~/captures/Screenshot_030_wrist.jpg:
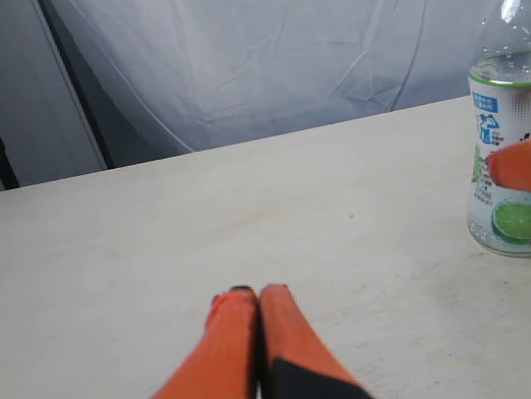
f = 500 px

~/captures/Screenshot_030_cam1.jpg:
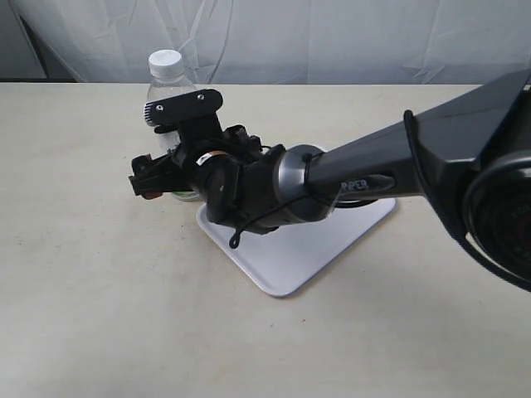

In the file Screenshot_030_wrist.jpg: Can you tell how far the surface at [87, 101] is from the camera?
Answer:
33.7 in
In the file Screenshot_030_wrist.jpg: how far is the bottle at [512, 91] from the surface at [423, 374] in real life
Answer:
7.7 in
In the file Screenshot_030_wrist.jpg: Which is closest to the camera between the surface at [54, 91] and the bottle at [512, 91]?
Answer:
the bottle at [512, 91]
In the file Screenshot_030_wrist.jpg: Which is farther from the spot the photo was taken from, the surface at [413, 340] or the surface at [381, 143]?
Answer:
the surface at [381, 143]
